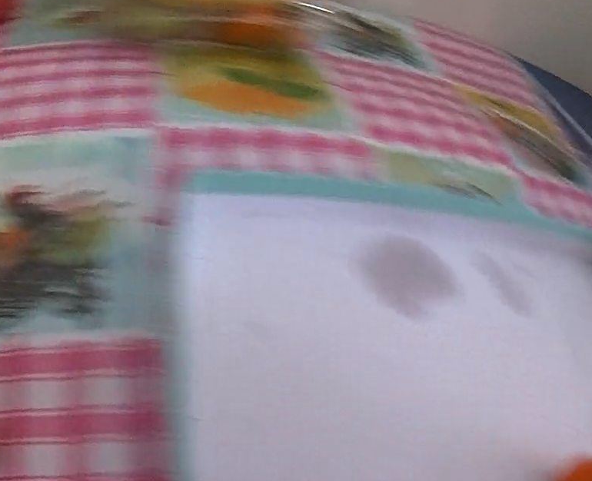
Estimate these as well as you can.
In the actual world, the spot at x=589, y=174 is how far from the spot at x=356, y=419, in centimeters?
My estimate is 33.8 cm.
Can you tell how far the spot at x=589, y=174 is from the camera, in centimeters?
That's 36.9 cm.
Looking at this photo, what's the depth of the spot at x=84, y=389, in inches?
Around 6.3 in.
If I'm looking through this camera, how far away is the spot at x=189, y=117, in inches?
Close to 10.1 in.
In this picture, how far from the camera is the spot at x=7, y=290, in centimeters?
Roughly 17.6 cm.
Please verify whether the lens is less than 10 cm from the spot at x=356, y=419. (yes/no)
no
